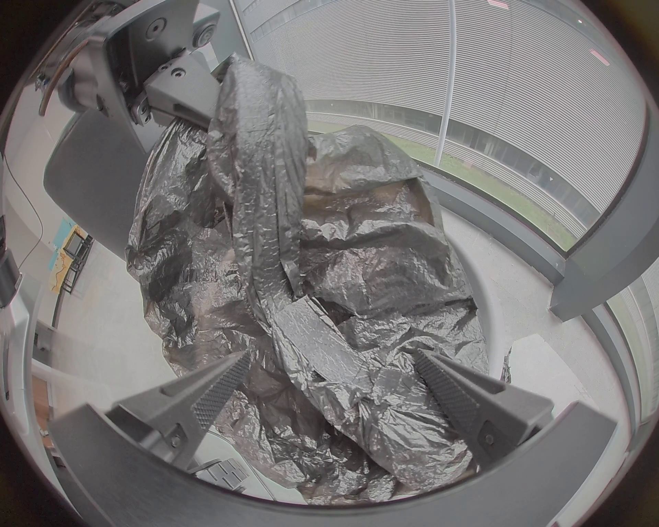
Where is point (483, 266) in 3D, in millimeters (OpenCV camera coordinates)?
(352, 5, 328)

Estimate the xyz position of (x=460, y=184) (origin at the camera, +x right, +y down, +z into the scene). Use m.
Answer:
(0.366, -0.223, 0.398)

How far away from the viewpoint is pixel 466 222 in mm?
389

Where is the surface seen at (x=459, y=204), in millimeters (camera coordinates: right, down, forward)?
(339, -155, 386)

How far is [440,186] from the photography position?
40.8cm

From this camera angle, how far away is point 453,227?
39.1 cm

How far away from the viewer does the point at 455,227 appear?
38.9cm

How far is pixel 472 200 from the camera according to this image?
14.40 inches

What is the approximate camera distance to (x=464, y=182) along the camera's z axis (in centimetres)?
39.4

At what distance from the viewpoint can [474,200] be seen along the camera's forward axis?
0.365 meters

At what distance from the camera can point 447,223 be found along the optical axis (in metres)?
0.401

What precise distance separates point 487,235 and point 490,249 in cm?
4.6

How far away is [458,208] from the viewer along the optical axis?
394 mm
